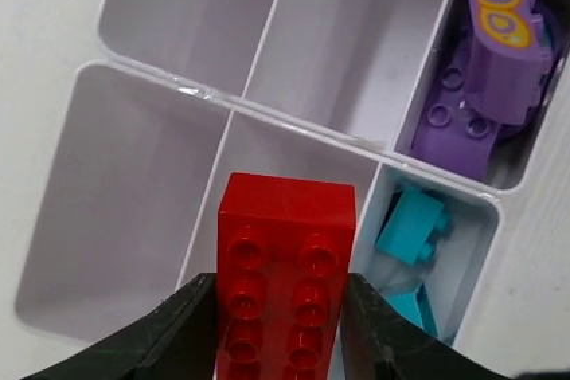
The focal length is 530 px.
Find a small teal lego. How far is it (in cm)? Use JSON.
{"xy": [420, 219], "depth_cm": 23.7}
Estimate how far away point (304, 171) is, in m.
0.261
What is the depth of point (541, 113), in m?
0.196
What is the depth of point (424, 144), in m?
0.223
